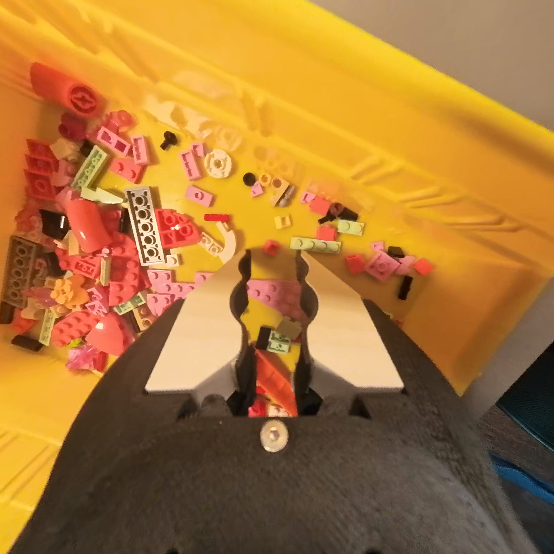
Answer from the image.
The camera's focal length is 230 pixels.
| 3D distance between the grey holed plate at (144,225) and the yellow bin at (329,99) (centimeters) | 13.3 |
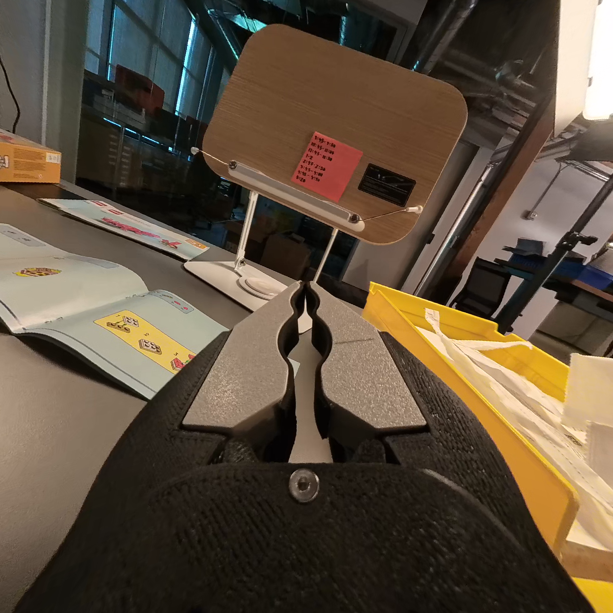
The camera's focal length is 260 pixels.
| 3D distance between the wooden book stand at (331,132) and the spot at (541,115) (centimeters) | 299.7 |
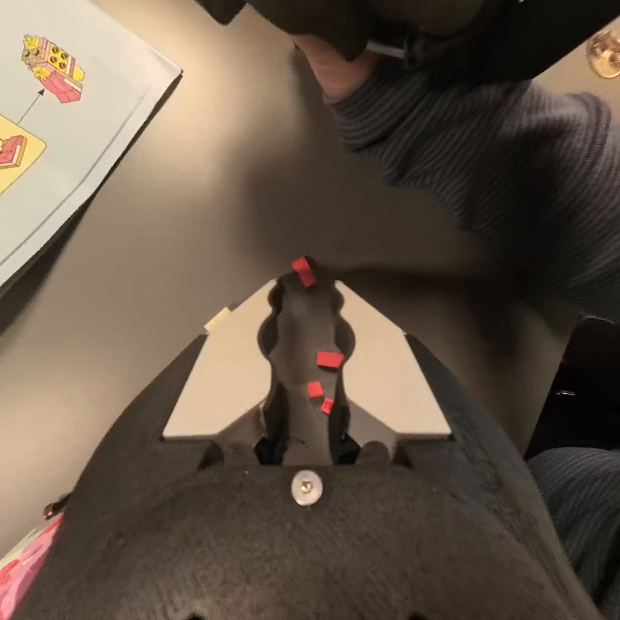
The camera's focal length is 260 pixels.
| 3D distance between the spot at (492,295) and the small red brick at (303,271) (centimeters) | 13.2 |
